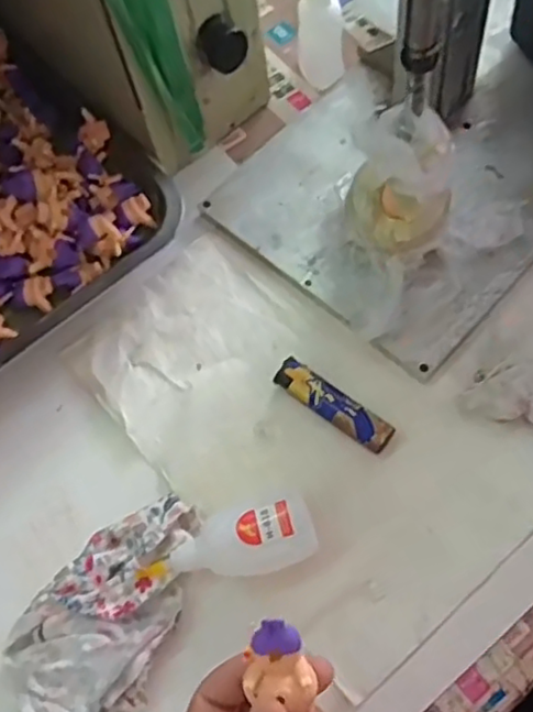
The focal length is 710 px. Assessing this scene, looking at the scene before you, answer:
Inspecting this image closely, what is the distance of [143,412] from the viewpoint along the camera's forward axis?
0.451m

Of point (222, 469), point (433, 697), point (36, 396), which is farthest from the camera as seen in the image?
point (36, 396)

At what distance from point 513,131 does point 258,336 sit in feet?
0.773

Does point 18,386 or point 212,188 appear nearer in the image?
point 18,386

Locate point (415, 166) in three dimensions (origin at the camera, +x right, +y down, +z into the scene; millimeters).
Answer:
(79, -98, 372)

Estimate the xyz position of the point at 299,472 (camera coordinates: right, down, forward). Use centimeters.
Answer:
(2.0, 7.0, 42.2)

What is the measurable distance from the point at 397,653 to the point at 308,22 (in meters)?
0.430

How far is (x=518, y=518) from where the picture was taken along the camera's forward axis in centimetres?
39.8

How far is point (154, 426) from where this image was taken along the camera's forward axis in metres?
0.448

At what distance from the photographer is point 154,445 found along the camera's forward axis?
44.4 centimetres

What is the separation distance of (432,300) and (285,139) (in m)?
0.171

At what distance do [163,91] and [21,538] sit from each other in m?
0.284

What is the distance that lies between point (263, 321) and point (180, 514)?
13.6cm

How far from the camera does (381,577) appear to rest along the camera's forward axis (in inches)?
15.46

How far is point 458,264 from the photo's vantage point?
45.5 cm

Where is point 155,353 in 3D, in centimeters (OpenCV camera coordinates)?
(-7.1, -0.1, 46.8)

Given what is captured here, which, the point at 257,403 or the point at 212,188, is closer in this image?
the point at 257,403

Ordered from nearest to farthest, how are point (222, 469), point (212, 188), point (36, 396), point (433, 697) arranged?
point (433, 697)
point (222, 469)
point (36, 396)
point (212, 188)

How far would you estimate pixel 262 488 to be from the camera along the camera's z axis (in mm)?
418

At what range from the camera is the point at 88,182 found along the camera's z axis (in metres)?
0.496

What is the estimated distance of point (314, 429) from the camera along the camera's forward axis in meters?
0.431

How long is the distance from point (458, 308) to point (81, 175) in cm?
26.8
